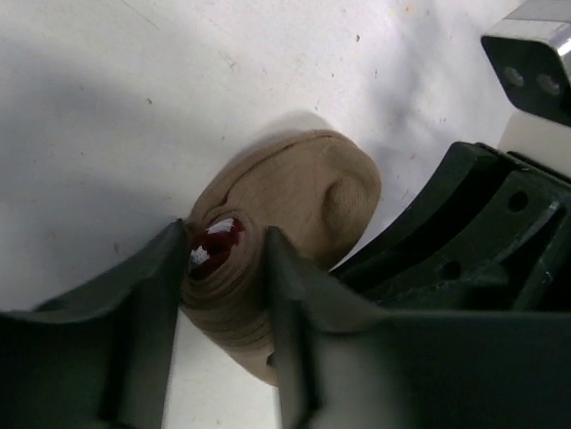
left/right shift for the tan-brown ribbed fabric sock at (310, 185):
3 cm right
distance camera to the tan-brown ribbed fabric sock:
17 cm
